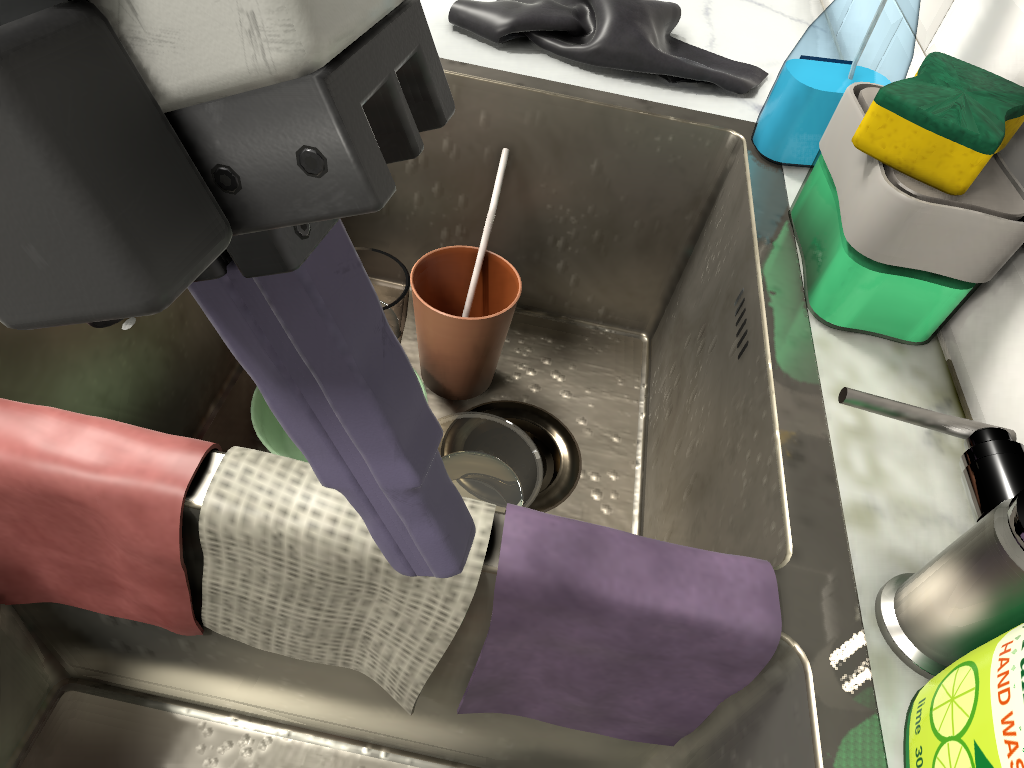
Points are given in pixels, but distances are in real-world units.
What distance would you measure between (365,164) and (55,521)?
278mm

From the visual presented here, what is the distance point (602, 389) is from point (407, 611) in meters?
0.38

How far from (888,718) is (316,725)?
31.1 cm

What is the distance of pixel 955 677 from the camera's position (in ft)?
0.77

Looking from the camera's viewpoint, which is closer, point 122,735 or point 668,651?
point 668,651

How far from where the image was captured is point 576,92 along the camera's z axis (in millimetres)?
550

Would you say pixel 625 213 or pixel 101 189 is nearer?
pixel 101 189

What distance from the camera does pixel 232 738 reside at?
41.6 cm

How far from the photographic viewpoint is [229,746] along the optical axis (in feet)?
1.35

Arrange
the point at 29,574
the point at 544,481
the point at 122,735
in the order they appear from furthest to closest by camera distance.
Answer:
the point at 544,481, the point at 122,735, the point at 29,574

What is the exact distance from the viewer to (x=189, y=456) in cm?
28.3

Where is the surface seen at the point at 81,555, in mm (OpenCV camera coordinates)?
(-194, 77, 316)

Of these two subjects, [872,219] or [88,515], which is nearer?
[88,515]

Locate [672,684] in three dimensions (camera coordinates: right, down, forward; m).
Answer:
(0.071, 0.133, 0.311)

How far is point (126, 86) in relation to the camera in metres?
0.09

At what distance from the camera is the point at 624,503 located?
1.839ft

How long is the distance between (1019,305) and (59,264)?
401 millimetres

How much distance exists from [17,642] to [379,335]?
371mm

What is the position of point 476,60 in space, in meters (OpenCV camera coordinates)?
(-0.029, -0.262, 0.568)

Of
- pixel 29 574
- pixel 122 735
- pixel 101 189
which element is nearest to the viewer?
pixel 101 189

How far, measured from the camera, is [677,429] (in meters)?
0.52

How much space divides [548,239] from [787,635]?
43.5 cm

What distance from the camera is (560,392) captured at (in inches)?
24.80
